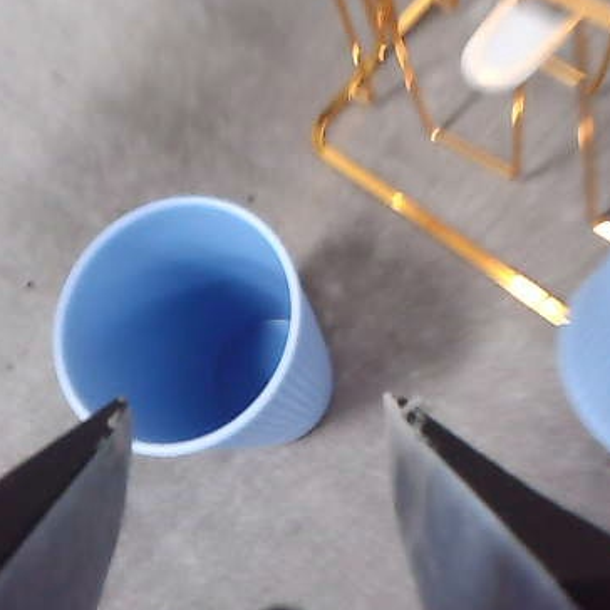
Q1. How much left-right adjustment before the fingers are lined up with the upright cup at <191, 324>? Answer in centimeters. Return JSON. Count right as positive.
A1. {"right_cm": -3.4}

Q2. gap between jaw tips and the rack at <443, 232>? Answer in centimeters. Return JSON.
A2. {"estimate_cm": 22.2}

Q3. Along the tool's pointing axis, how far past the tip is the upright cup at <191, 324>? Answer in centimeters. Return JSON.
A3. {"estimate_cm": 18.0}

